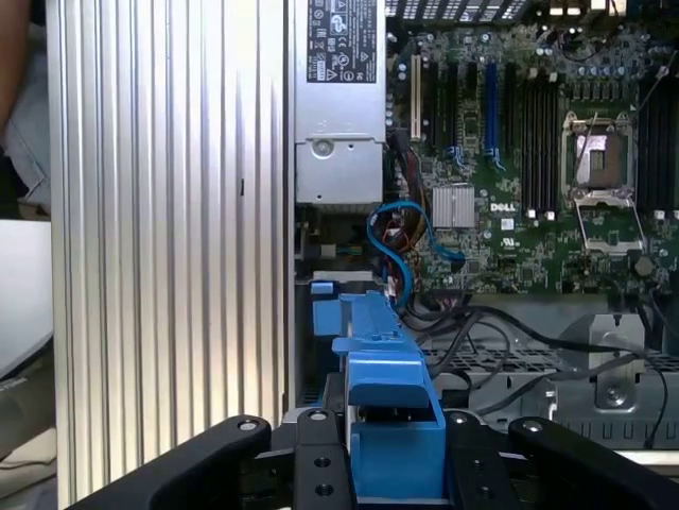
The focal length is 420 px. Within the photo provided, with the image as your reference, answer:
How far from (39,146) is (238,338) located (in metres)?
0.414

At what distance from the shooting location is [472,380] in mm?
375

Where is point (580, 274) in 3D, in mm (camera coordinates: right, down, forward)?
(261, 15, 450)

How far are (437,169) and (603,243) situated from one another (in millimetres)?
188

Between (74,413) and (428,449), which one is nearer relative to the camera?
(428,449)

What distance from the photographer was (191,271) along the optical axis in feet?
1.523

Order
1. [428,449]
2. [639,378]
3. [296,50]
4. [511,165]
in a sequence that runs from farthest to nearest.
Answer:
[511,165], [639,378], [296,50], [428,449]

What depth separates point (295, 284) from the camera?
311mm

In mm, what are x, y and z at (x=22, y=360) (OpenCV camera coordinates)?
(-388, 123, 509)

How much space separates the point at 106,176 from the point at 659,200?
1.958 ft

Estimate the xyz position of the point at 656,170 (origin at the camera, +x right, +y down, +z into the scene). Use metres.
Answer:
(0.337, -0.096, 0.441)

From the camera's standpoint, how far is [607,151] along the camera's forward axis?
44.2 centimetres

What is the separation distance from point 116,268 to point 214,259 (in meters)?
0.110

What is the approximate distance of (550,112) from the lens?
43.9 centimetres

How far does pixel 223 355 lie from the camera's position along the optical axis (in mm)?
468

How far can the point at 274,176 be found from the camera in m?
0.465

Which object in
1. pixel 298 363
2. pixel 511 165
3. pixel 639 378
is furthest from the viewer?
pixel 511 165

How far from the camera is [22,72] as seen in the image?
1.916 feet

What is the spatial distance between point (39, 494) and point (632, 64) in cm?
93.1

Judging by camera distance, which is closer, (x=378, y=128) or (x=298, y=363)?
(x=378, y=128)

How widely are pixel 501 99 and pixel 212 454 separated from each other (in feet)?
1.475

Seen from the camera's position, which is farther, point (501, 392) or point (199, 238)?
point (199, 238)

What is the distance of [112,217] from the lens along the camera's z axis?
0.459 metres
